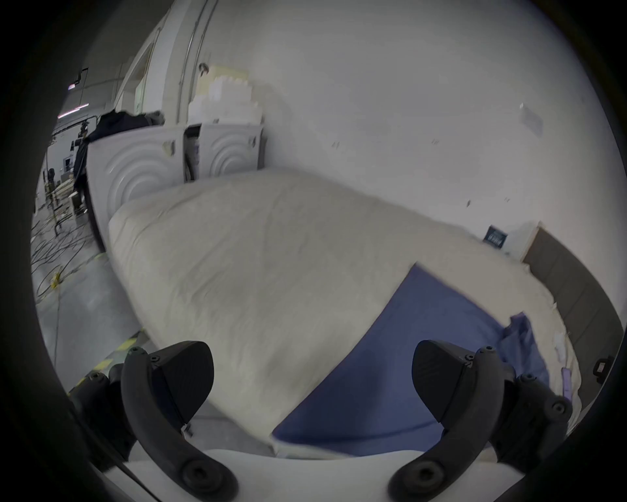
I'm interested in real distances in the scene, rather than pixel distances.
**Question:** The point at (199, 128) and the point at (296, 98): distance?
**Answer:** 76.3cm

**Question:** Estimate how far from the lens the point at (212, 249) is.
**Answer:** 40.4cm

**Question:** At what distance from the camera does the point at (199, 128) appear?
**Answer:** 79.2cm

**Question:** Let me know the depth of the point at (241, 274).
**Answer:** 35.7cm

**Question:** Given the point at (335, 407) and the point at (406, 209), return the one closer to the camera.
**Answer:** The point at (335, 407)

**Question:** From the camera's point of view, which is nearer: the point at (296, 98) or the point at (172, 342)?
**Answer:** The point at (172, 342)

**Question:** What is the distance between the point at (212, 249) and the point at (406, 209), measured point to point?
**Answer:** 100.7cm

